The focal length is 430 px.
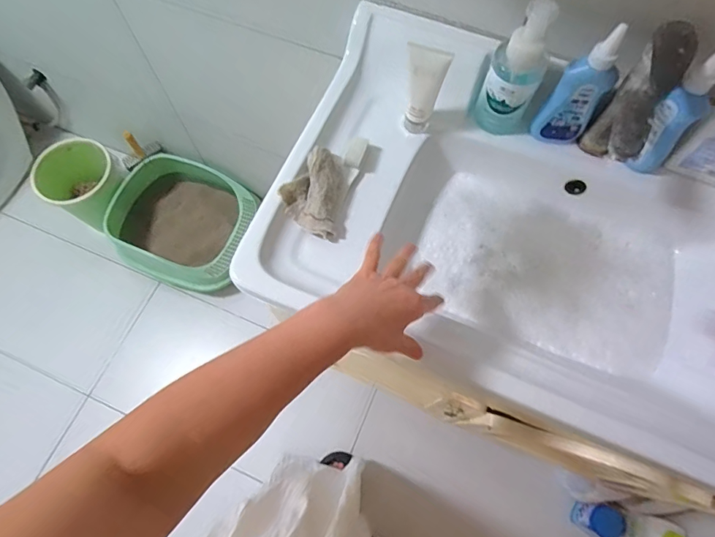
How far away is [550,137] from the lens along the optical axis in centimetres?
63.3

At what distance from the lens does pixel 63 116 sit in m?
1.537

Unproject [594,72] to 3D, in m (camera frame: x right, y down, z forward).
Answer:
(0.290, -0.240, 0.532)

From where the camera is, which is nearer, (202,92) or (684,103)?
(684,103)

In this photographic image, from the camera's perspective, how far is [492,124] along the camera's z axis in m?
0.629

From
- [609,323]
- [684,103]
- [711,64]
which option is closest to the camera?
[711,64]

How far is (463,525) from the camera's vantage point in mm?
1398

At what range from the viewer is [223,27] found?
1.195 meters

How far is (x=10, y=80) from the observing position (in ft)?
4.721

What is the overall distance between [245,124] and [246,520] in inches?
47.54

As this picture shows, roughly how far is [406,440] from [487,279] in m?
0.933

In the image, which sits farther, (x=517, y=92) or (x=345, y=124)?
(x=345, y=124)

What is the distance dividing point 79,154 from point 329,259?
3.603 ft

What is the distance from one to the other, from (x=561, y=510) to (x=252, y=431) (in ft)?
4.341

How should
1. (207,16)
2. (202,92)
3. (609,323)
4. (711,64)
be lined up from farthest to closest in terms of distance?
(202,92)
(207,16)
(609,323)
(711,64)

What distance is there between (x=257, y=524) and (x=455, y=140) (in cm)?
62.1

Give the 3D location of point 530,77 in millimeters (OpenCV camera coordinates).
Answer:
(227, -251, 570)

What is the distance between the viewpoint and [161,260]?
1.377 meters

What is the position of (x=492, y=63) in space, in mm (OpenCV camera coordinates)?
(181, -275, 583)

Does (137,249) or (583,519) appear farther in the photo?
(137,249)

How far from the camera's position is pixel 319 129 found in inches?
24.99

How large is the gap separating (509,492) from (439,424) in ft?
0.966

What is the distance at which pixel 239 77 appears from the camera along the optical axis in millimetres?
1322
